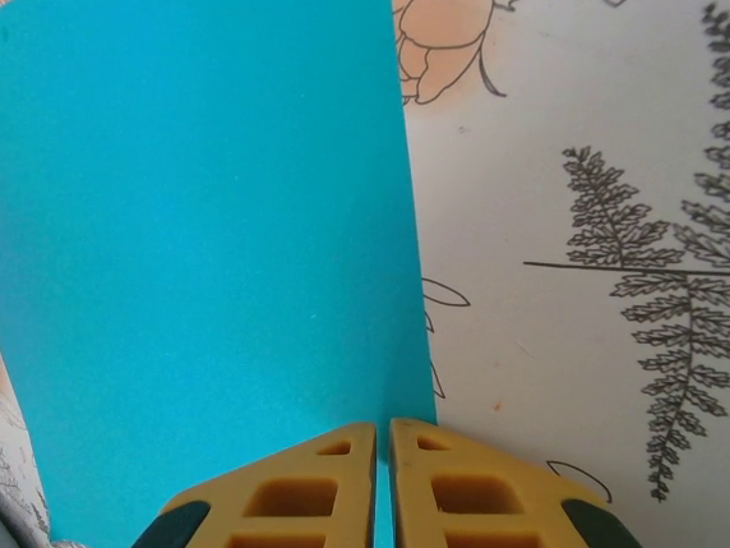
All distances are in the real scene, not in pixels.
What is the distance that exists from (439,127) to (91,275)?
0.371 feet

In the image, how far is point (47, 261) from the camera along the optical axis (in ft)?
0.51

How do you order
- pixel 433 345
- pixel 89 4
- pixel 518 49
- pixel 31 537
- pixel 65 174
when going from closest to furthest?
1. pixel 518 49
2. pixel 433 345
3. pixel 89 4
4. pixel 65 174
5. pixel 31 537

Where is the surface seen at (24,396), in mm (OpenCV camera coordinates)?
(-135, 48, 203)

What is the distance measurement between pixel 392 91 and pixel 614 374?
0.05 metres

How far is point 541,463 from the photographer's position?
7.8 centimetres

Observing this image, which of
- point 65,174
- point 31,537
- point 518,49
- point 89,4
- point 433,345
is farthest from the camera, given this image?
point 31,537

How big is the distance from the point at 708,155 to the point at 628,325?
2.3cm

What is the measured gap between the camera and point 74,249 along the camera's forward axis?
0.466 ft

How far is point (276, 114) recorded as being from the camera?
86 mm

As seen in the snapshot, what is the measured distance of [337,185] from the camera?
8.3 cm

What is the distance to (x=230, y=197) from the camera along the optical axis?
9.9 centimetres

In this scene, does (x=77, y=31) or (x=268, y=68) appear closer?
(x=268, y=68)

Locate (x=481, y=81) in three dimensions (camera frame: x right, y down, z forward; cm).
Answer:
(1.5, -2.5, 6.5)

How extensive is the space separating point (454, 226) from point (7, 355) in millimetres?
204

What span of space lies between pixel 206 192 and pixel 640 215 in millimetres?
79

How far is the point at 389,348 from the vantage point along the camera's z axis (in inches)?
3.45

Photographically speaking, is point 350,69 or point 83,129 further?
point 83,129

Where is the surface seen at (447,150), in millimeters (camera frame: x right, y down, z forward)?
(12, -18, 71)

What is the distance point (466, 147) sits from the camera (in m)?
0.07

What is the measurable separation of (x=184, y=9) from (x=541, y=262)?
0.08 metres

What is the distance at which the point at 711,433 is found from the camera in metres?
0.06

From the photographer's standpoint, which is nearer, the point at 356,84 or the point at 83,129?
the point at 356,84
